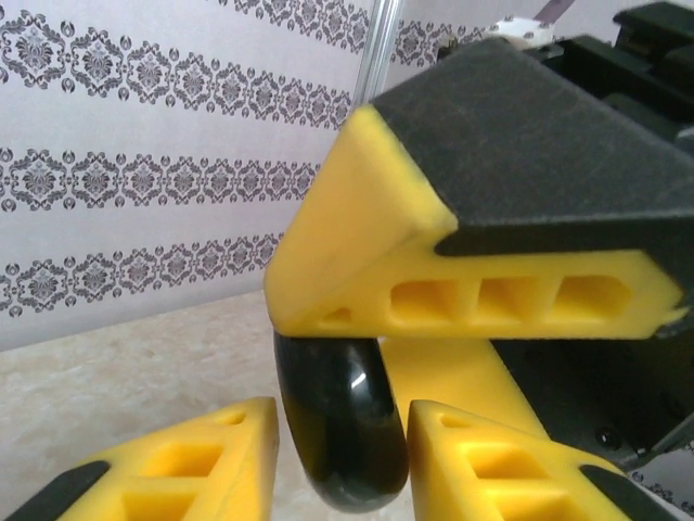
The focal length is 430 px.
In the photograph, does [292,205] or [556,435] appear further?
[292,205]

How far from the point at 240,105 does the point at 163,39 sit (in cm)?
13.8

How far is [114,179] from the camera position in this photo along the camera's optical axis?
1.765 ft

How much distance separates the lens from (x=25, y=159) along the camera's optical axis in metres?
0.459

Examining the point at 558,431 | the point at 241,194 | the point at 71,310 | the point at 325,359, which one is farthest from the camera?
the point at 241,194

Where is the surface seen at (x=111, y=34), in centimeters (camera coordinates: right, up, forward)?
(-25.6, 25.7, 47.2)

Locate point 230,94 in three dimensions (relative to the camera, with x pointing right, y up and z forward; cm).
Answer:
(-15.7, 24.3, 61.0)

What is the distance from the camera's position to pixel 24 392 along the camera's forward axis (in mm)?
454

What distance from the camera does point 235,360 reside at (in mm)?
588

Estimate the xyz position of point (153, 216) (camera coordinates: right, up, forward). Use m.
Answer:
(-0.262, 0.067, 0.597)

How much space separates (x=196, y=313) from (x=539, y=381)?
0.624 meters

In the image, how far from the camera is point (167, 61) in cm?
52.8

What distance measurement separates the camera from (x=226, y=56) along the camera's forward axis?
58.1cm

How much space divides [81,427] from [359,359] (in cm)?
47.2

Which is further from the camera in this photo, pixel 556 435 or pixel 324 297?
pixel 556 435

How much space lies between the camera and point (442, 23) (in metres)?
0.692

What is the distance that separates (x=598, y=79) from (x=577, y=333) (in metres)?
0.058

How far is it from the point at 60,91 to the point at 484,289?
544 millimetres

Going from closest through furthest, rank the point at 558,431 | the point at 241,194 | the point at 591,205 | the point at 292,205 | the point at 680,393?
1. the point at 591,205
2. the point at 680,393
3. the point at 558,431
4. the point at 241,194
5. the point at 292,205

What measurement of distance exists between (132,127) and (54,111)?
0.282 ft

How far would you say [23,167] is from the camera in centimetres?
46.1

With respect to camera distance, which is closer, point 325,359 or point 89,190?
point 325,359

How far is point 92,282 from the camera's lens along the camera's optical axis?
1.864 ft
